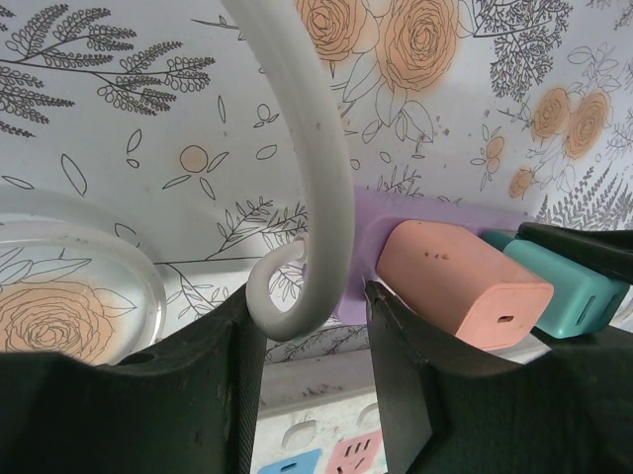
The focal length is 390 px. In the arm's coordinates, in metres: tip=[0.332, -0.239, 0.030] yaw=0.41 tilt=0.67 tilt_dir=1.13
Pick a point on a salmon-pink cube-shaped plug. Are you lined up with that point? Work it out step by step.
Salmon-pink cube-shaped plug: at (451, 276)
Spot straight below the gripper: (290, 262)
Gap right in the picture ~ 0.023 m
Gap up in the picture ~ 0.020 m (measured in the arm's xy plane; from this camera angle, the point appears below the landing spot)
Picture right, in the arm's axes = (cos(yaw), sin(yaw)) = (cos(0.41), sin(0.41)) = (0.917, 0.399)
Picture up, in the arm's axes = (-sin(yaw), cos(yaw)) = (-0.399, 0.917)
Move = gap right * picture right + gap up * picture up = 0.023 * (0.917, 0.399) + 0.020 * (-0.399, 0.917) = (0.013, 0.028) m
Target = tip + move = (0.332, -0.239) + (0.013, 0.028) = (0.345, -0.211) m
Distance to move = sqrt(0.013**2 + 0.028**2) = 0.031 m
Lined up (within 0.02 m)? 0.031 >= 0.02, so no
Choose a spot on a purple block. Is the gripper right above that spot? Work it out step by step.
Purple block: at (381, 211)
Spot straight below the gripper: (290, 262)
Gap right in the picture ~ 0.021 m
Gap up in the picture ~ 0.031 m
Picture right, in the arm's axes = (cos(yaw), sin(yaw)) = (cos(0.41), sin(0.41)) = (0.917, 0.399)
Picture up, in the arm's axes = (-sin(yaw), cos(yaw)) = (-0.399, 0.917)
Move = gap right * picture right + gap up * picture up = 0.021 * (0.917, 0.399) + 0.031 * (-0.399, 0.917) = (0.007, 0.037) m
Target = tip + move = (0.332, -0.239) + (0.007, 0.037) = (0.339, -0.202) m
Distance to move = sqrt(0.007**2 + 0.037**2) = 0.038 m
Lined up (within 0.02 m)? 0.038 >= 0.02, so no
